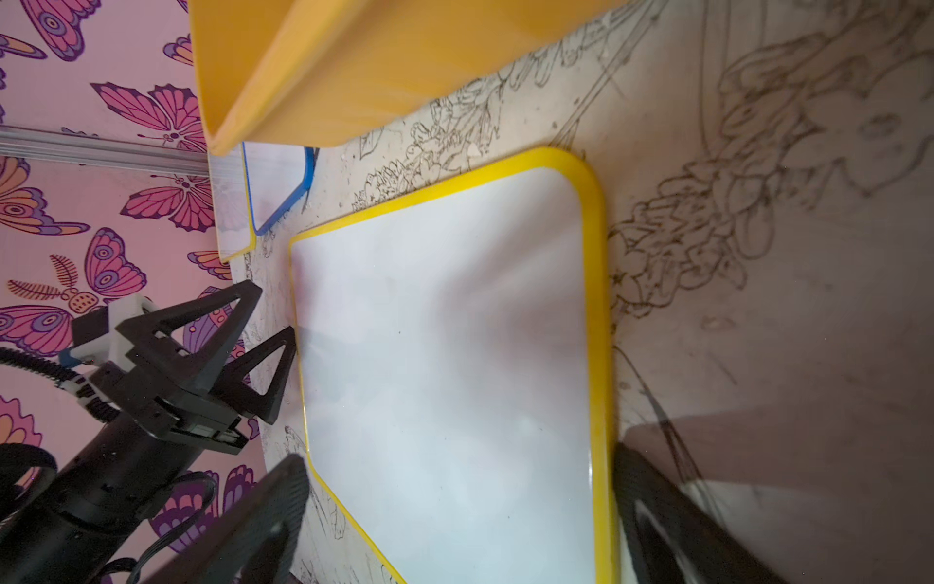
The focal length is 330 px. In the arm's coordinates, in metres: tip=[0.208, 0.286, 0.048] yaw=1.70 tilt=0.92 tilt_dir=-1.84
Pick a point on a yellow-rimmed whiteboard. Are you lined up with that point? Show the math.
Yellow-rimmed whiteboard: at (452, 302)
Going straight down, the gripper lands at: (536, 430)
Error right in the picture ≈ -0.045 m
Error up in the picture ≈ 0.037 m
Picture right, in the arm's axes = (cos(yaw), sin(yaw)) = (cos(1.70), sin(1.70)) = (-0.129, 0.992)
Picture up, in the arm's axes = (-sin(yaw), cos(yaw)) = (-0.992, -0.129)
Move = error right × picture right + error up × picture up = -0.045 × (-0.129, 0.992) + 0.037 × (-0.992, -0.129) = (-0.031, -0.049) m
New position = tip + move = (0.208, 0.286) + (-0.031, -0.049) = (0.177, 0.237) m
Length of the move = √((-0.031)² + (-0.049)²) = 0.058 m
Lined up (within 0.02 m)? 0.058 ≥ 0.02, so no
